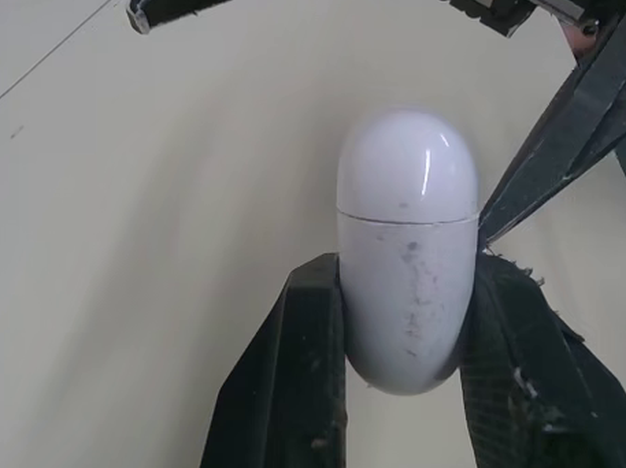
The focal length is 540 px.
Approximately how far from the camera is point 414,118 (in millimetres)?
74

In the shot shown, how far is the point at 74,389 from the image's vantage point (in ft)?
0.642

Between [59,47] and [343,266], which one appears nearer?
[343,266]

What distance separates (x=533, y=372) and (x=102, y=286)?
203 millimetres

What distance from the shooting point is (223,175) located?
11.46 inches

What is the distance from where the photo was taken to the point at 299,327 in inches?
2.71

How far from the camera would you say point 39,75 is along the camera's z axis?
1.106 feet

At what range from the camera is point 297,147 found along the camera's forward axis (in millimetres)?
319

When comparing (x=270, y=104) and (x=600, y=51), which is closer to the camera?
(x=600, y=51)

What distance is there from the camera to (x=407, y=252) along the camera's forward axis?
72 millimetres

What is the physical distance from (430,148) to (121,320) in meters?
0.180

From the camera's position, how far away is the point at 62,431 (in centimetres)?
18.5

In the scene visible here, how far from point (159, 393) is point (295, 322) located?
14.7 centimetres

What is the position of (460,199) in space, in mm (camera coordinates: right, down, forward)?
(21, -5, 72)

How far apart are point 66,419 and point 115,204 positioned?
0.110m

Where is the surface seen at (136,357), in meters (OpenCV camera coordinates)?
(-0.067, 0.047, 0.208)

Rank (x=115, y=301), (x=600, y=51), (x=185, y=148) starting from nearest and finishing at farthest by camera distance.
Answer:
(x=600, y=51)
(x=115, y=301)
(x=185, y=148)

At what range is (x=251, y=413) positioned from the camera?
6.3 centimetres

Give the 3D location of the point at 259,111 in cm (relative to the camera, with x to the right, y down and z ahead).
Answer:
(-3.4, -7.9, 34.2)

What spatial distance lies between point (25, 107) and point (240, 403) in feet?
1.009

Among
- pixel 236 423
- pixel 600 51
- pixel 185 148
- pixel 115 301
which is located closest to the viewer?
pixel 236 423

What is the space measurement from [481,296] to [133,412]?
15.7 cm

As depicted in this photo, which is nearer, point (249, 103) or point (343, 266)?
point (343, 266)
